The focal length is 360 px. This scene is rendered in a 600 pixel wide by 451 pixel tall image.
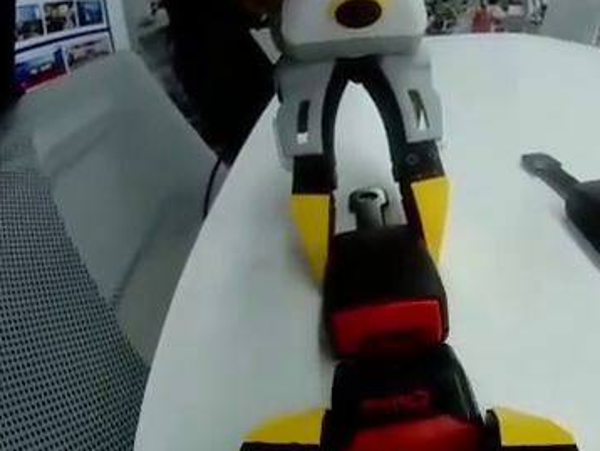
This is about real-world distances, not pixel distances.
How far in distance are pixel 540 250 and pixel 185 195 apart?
33.0 centimetres

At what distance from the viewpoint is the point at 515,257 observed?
0.175 metres

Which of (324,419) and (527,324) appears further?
(527,324)

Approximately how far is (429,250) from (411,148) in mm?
57

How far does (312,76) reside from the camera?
19.1cm

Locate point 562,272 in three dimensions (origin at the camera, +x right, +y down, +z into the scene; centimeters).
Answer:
(14.0, 2.3, 15.3)

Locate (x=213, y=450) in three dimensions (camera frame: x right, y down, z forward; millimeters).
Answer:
(-46, 97, 135)

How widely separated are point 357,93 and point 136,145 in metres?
0.448

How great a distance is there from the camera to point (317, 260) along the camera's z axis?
7.35 inches

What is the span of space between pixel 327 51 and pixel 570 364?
0.192m

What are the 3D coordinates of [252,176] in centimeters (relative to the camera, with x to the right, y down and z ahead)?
(-5.5, -5.4, 39.4)

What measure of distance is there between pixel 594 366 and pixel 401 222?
0.158 m

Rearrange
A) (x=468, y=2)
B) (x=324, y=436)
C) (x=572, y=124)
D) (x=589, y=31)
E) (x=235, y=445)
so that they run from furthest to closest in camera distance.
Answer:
(x=468, y=2) → (x=589, y=31) → (x=572, y=124) → (x=235, y=445) → (x=324, y=436)

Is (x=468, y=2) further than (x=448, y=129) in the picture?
Yes

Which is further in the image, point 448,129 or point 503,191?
point 448,129

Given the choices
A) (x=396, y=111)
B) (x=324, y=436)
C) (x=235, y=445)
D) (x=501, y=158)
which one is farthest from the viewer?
(x=501, y=158)

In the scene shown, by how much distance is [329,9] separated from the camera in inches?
5.56

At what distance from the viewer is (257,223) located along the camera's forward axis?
295 millimetres

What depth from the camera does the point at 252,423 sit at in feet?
0.465

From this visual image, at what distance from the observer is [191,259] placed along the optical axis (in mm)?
281

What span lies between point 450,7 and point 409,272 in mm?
6246

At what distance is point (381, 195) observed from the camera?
0.266 meters

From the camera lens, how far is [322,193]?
0.186m
